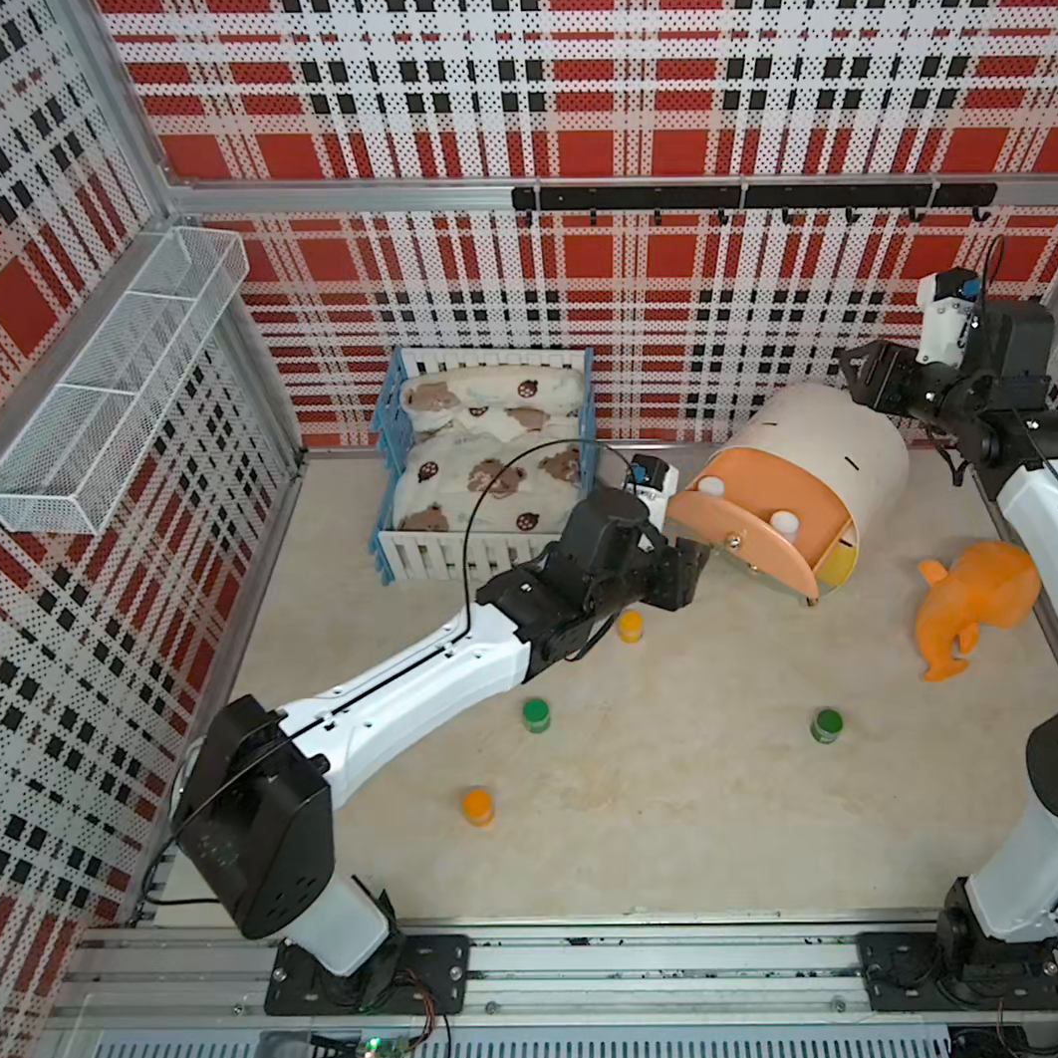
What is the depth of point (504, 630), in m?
0.56
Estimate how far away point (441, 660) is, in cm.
52.3
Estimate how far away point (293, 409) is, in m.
1.25
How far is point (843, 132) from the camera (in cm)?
87.6
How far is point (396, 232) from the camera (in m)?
0.98
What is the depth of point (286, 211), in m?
0.95
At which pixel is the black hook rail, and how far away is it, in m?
(527, 201), 0.898 m
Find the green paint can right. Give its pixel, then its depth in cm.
(828, 727), 89.7 cm
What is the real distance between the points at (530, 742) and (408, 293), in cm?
65.9
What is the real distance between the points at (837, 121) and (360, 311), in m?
0.70
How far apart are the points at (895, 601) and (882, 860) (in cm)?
36.5
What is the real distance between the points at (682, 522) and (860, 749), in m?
0.36
